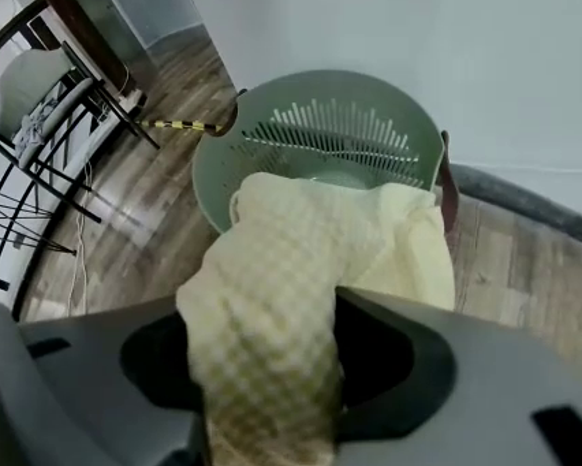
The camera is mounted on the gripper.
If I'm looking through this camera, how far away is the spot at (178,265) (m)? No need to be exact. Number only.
0.56

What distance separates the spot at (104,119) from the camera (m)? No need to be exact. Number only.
0.91

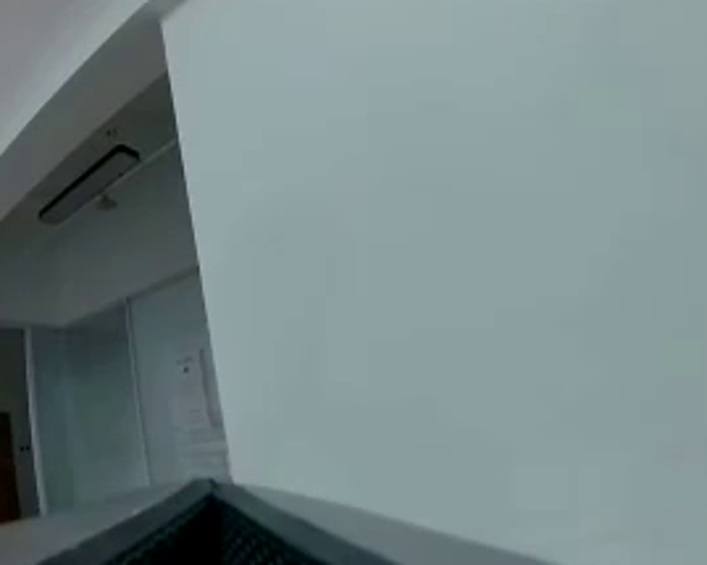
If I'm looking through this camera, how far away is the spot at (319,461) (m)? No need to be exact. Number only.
0.51

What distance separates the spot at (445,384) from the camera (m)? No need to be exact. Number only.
0.47

